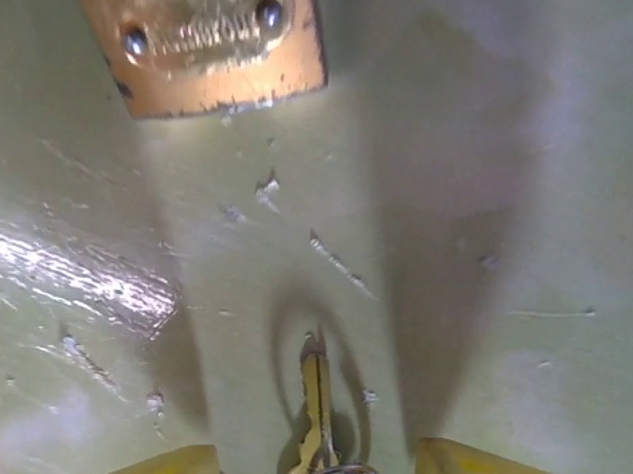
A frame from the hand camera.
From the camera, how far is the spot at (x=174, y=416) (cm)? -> I'd estimate 9.5 cm.
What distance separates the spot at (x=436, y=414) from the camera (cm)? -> Roughly 9.2 cm from the viewpoint.
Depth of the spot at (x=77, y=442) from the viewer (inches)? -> The camera is 3.8 in from the spot at (x=77, y=442).
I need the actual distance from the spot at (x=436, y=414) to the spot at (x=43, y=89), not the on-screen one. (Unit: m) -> About 0.087 m.
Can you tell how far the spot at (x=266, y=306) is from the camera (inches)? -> It's about 3.5 in away.
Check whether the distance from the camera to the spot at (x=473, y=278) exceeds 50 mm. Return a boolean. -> True
